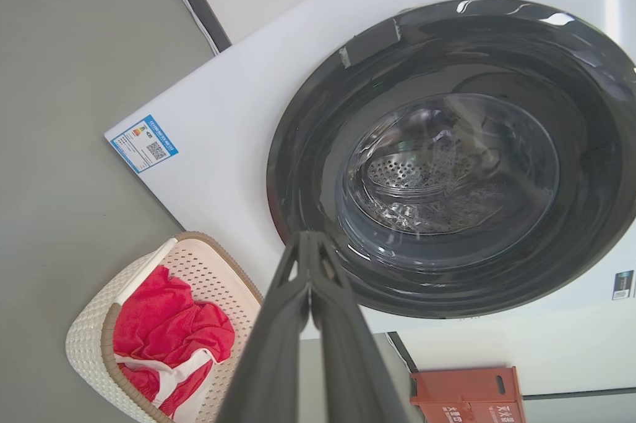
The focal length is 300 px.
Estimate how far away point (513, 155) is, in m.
0.395
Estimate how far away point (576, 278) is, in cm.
42.2
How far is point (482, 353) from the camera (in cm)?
122.2
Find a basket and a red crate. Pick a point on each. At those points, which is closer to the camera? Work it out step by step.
Basket: pixel (98, 328), depth ≈ 32.7 cm
Red crate: pixel (465, 393), depth ≈ 125.1 cm
Depths: 32.7 < 125.1
Closer: basket
